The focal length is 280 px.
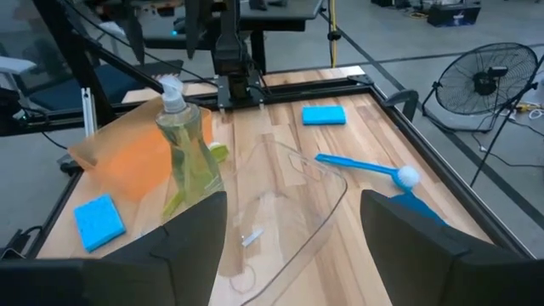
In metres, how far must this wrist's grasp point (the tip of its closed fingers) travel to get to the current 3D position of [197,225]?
0.047

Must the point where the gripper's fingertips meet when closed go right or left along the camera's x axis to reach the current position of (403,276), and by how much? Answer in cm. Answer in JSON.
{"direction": "right", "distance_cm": 2.8}

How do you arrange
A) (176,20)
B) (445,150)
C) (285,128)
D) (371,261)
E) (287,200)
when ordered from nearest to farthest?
(371,261), (287,200), (285,128), (176,20), (445,150)

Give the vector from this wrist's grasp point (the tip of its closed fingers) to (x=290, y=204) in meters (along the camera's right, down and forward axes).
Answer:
(0.027, 0.071, 0.390)

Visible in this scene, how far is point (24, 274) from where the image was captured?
3.4 centimetres

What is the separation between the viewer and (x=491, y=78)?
1.746 m

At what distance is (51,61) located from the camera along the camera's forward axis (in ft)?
5.571

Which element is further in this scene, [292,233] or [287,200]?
[287,200]

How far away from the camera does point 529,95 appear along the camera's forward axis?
7.266 ft

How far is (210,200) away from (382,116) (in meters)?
0.683

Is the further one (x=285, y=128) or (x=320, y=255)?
(x=285, y=128)

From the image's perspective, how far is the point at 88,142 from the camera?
57.9cm

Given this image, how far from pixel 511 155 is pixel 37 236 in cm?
232.7

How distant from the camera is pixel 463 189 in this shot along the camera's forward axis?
483 millimetres

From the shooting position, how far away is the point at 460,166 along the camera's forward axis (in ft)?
5.587

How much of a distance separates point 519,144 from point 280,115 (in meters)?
1.970

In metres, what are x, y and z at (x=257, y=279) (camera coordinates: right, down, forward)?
(-0.017, 0.180, 0.398)

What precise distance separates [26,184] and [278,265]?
2172 millimetres

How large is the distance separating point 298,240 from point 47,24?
671 millimetres

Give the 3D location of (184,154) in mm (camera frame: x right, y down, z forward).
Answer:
(-128, -1, 412)

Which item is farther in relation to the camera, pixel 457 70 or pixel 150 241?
pixel 457 70

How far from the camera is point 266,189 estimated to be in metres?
0.532

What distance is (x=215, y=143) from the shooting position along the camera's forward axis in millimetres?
589

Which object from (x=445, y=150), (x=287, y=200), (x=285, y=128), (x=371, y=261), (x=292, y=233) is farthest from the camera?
(x=445, y=150)

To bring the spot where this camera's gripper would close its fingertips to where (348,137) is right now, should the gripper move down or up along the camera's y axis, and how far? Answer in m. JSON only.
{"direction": "up", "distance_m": 0.059}

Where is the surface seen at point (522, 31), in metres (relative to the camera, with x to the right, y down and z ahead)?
(2.989, -1.453, 3.243)

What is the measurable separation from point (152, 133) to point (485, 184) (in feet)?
5.886
